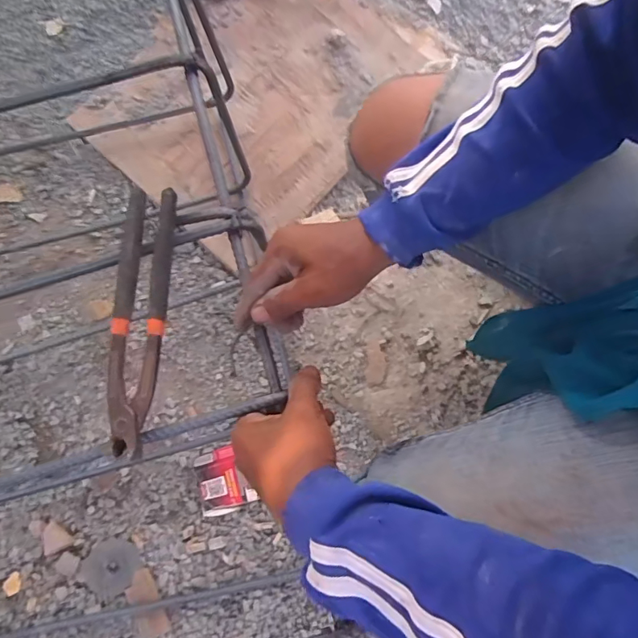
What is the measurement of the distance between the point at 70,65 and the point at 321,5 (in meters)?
0.42

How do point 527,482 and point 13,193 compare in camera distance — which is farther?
point 13,193

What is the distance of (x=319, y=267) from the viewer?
0.38 m

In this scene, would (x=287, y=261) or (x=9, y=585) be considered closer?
(x=287, y=261)

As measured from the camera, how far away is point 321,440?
14.13 inches

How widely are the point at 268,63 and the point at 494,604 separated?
787mm

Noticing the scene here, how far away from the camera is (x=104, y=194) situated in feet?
2.48

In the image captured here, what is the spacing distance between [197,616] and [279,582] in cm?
10.9

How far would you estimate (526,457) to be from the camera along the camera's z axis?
35.9 centimetres

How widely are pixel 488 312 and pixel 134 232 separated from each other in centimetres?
50.6

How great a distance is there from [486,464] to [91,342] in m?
0.57

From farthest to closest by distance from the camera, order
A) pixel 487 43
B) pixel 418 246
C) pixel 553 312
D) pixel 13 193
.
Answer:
pixel 487 43
pixel 13 193
pixel 553 312
pixel 418 246

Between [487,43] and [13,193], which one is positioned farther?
[487,43]

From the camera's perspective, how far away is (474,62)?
2.726 ft

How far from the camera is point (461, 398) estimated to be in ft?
2.26

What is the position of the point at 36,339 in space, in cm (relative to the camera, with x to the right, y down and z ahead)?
(-39.9, 2.9, 70.7)

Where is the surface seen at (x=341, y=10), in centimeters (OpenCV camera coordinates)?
(3.7, -50.0, 80.8)

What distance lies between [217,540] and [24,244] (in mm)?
511

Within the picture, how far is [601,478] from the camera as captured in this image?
1.126 ft

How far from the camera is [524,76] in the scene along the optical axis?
1.121 ft

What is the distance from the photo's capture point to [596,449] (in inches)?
14.05

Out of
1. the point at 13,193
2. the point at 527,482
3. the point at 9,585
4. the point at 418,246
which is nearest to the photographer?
the point at 527,482

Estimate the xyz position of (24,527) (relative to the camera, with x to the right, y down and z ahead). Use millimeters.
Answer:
(-383, 271, 650)
